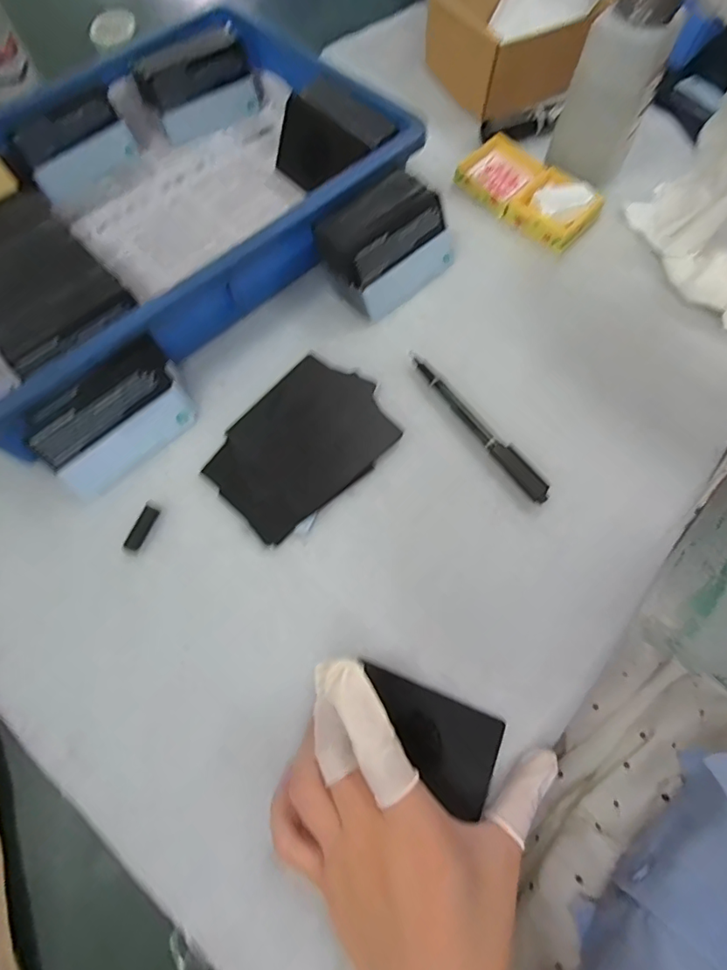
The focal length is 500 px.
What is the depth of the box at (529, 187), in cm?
39.7
